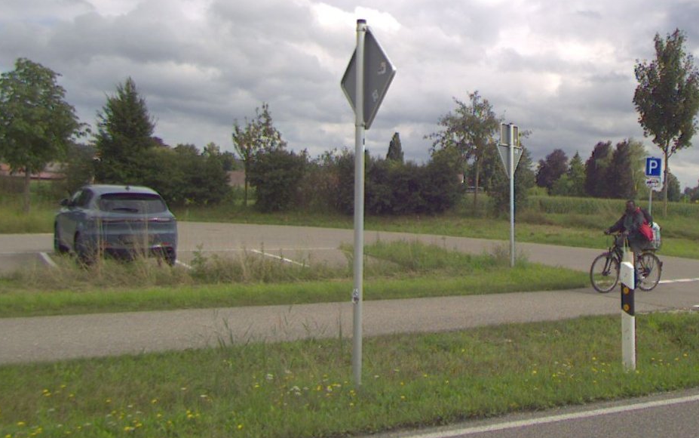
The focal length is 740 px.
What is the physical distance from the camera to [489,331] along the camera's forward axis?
9350 millimetres

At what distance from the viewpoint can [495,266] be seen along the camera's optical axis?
1543 cm

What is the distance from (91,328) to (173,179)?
1119 inches

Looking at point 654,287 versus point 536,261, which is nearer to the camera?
point 654,287

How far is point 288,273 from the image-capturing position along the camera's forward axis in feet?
47.9

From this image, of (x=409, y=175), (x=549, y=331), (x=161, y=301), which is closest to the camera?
(x=549, y=331)

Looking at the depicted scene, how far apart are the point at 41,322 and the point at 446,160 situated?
26.3 meters

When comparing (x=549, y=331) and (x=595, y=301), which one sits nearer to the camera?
(x=549, y=331)

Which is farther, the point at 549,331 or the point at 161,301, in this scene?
the point at 161,301

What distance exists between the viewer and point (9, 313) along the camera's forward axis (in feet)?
31.5

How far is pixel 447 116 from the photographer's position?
3126 centimetres

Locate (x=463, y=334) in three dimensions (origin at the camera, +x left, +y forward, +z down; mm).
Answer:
(-1399, 9009, 1356)

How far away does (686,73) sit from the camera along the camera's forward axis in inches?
1118

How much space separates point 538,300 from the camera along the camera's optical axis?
11515mm

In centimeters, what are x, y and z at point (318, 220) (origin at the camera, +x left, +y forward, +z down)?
(126, 3189, 5)

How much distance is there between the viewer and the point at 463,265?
15.8 meters

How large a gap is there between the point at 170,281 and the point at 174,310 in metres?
3.57

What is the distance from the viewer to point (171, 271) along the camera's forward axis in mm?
13822

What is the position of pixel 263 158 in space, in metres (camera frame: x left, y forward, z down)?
(3.82, 34.21, -2.66)

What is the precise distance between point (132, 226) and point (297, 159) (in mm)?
20749

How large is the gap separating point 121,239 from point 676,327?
9.90 m

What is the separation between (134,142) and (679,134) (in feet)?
83.2

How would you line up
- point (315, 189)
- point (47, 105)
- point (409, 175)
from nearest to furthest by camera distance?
point (47, 105) < point (409, 175) < point (315, 189)
